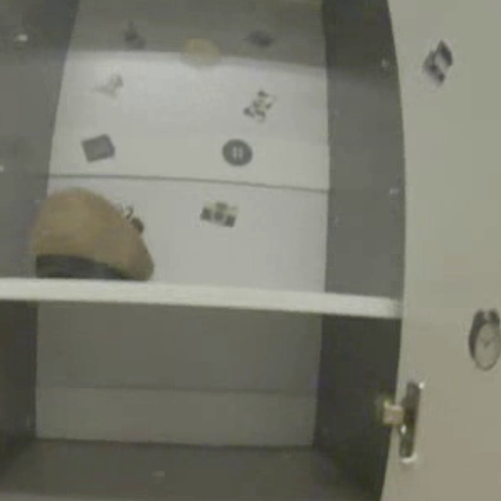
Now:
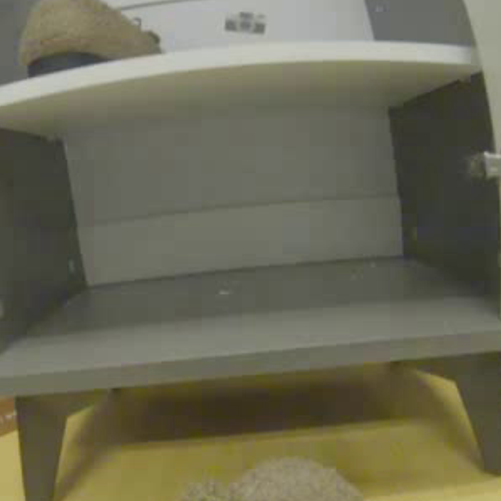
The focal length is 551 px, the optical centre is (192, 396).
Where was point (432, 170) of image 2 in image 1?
[348, 385]
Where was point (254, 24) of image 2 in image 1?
[227, 216]
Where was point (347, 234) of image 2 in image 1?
[268, 425]
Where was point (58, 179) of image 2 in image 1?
[28, 339]
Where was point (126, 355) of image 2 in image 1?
out of view
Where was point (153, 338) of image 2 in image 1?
out of view
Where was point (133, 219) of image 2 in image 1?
[86, 384]
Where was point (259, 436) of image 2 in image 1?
out of view
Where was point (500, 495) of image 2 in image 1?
out of view
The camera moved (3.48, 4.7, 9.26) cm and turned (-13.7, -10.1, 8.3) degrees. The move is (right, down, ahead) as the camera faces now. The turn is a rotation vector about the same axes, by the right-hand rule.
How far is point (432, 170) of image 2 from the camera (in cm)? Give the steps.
In image 1: (348, 385)
Lens distortion: too large to triangulate
Depth: about 38.2 cm
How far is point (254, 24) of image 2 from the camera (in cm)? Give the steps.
In image 1: (227, 216)
Lens distortion: too large to triangulate
Depth: about 43.8 cm
